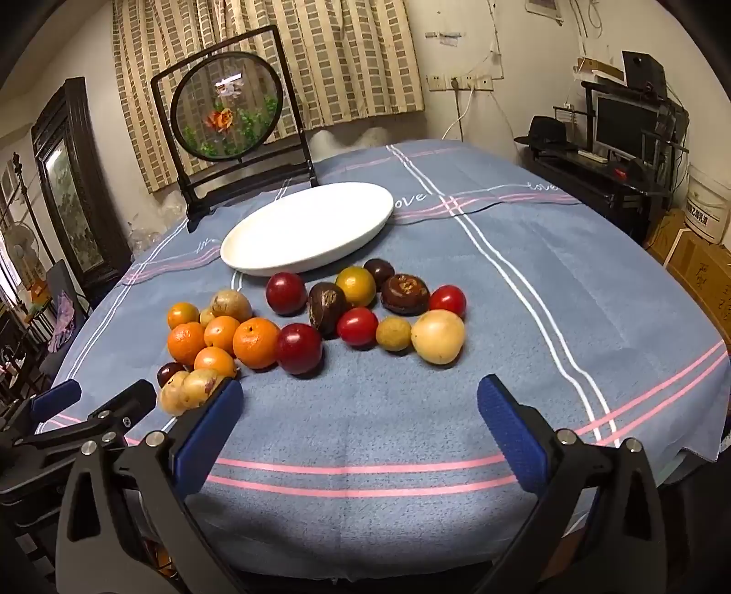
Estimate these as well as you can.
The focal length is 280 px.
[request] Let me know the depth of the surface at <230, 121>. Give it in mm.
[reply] 536 mm.
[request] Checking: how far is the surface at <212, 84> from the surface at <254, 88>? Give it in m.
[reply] 0.113 m.
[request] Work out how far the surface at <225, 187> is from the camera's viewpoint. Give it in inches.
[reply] 25.2 in.
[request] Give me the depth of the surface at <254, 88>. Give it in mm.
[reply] 496 mm.
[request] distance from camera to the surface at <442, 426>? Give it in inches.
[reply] 5.9 in.
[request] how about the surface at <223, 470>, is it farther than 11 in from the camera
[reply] No.
